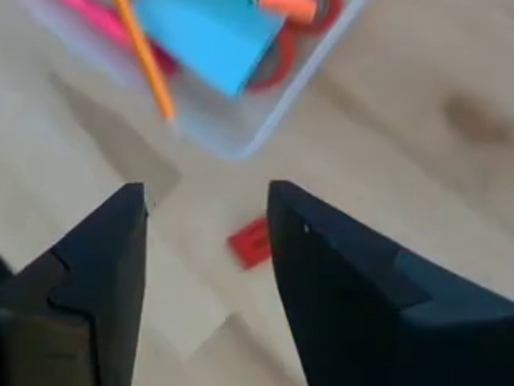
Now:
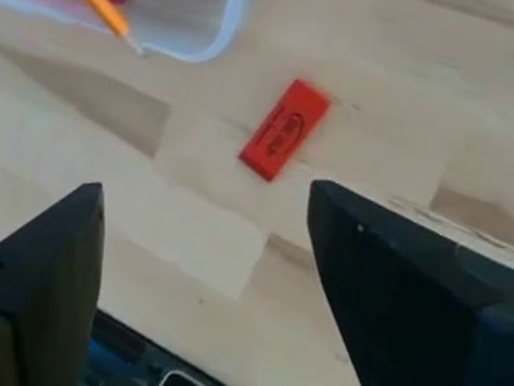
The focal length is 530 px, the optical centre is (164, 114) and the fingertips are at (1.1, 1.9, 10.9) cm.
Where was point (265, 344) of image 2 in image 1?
out of view
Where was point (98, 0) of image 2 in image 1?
[154, 75]
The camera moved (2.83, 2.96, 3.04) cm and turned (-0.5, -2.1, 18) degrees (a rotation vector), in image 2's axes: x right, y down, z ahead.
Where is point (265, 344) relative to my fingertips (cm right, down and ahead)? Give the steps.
Match in image 1: out of view, so can't triangulate
Depth: about 26.6 cm
Right of the camera = (x - centre x) * depth / focal length = (265 - 164) * 26.6 / 530 = 5.1 cm
Down from the camera = (y - centre y) * depth / focal length = (344 - 114) * 26.6 / 530 = 11.5 cm
From the fingertips = (right, down, depth) - fingertips = (5.1, 11.5, 26.6) - (1.1, 1.9, 10.9) = (4.0, 9.6, 15.7) cm
If I closed now, would that point be between the fingertips? no
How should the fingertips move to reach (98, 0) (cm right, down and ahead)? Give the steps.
Match in image 1: (154, 75)
Lens distortion: small
With the camera's turn undone = (154, 75) rotated by (0.5, 2.1, -18) degrees = (161, 72)
Shift in y = 72 - 0 = 72 px
Pixels from centre = 72 - 114 = -42 px
Depth = (focal length * move down - pixels from centre * move ahead) / shift = (530 * 2.96 - (-42) * 3.04) / 72 = (1568.8 - (-127.68)) / 72 = 1696.48 / 72 = 23.6 cm
Right of the camera = (x - centre x) * depth / focal length = (98 - 164) * 23.6 / 530 = -2.9 cm
Down from the camera = (y - centre y) * depth / focal length = (0 - 114) * 23.6 / 530 = -5.1 cm
From the fingertips = (right, down, depth) - fingertips = (-2.9, -5.1, 23.6) - (1.1, 1.9, 10.9) = (-4.0, -7.0, 12.7) cm
If I closed now, would that point be between the fingertips? no
